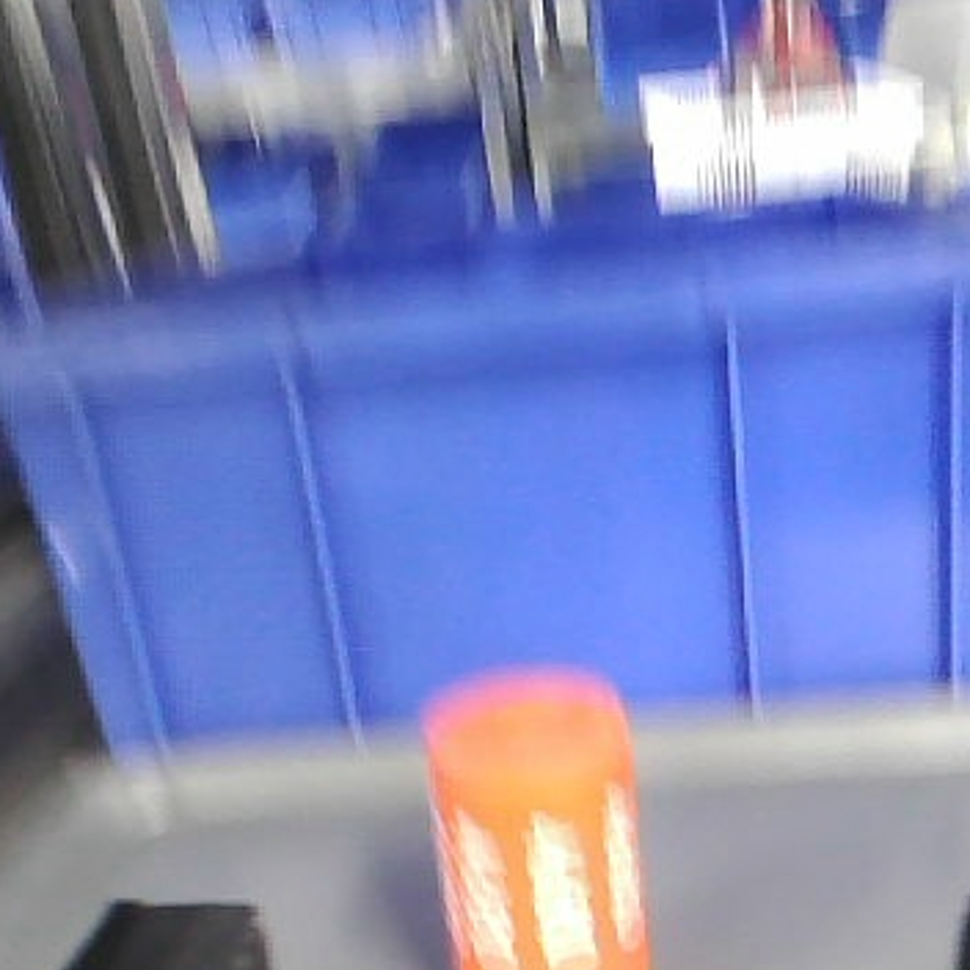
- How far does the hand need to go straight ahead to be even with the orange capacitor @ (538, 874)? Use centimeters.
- 15.0cm
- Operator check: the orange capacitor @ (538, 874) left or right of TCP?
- Left
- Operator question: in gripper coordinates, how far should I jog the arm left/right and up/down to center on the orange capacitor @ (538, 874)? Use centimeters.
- Left by 1.0cm and down by 8.6cm
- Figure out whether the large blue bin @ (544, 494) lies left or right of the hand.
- Left
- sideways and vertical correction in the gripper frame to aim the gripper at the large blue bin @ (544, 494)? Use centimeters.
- Left by 1.3cm and down by 5.1cm
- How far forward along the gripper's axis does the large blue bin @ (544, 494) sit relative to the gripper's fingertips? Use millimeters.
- 322mm
